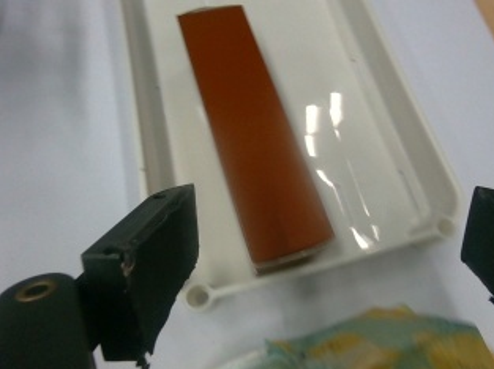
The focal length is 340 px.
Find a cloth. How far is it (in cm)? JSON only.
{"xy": [365, 347], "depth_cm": 15.3}
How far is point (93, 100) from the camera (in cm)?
26.8
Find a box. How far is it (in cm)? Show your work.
Pixel: (254, 134)
Endpoints: (216, 145), (288, 121)
Apparent span = sqrt((288 - 216)**2 + (145 - 121)**2) = 76 px
Physical span ~ 4.7 cm
Distance = focal length * physical span / apparent span = 340 * 4.7 / 76 = 21.0 cm
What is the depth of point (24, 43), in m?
0.28
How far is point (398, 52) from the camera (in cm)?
32.8
